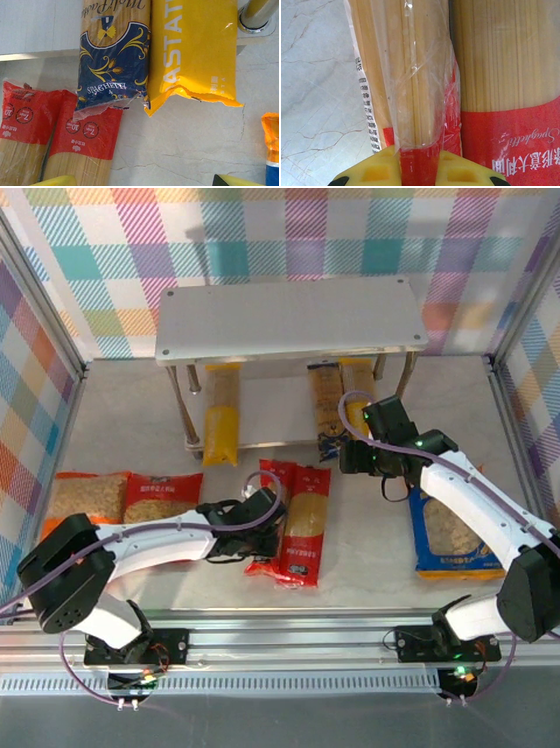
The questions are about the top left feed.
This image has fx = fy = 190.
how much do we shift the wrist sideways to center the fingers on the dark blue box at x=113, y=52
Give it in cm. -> 2.6 centimetres to the left.
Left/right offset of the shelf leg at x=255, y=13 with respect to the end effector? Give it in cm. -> 9.6 centimetres to the right.
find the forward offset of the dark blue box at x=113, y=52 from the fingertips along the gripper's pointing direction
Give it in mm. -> About 99 millimetres.
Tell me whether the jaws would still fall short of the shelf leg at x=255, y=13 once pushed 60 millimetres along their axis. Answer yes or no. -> Yes.
